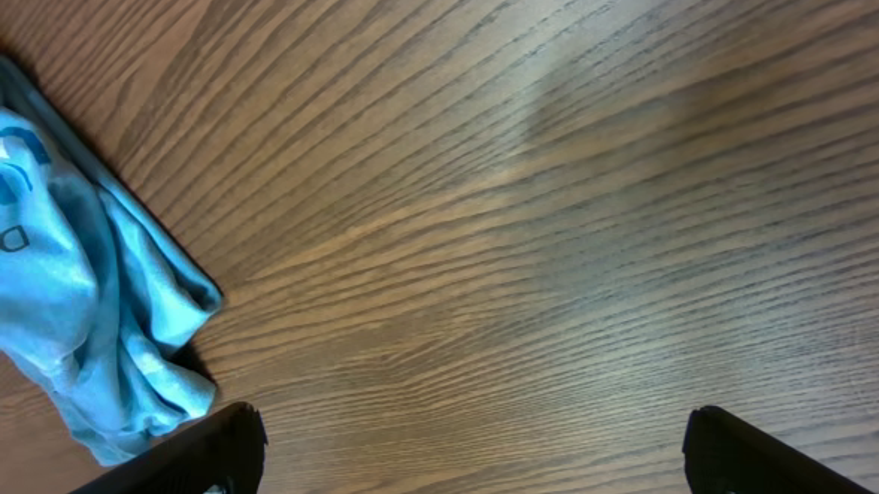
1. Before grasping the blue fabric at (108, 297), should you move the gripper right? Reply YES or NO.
NO.
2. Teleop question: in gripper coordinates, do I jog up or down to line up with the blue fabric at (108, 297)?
Down.
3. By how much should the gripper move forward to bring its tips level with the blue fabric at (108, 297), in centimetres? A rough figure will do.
17cm.
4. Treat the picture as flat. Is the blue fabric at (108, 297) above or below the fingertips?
Above.
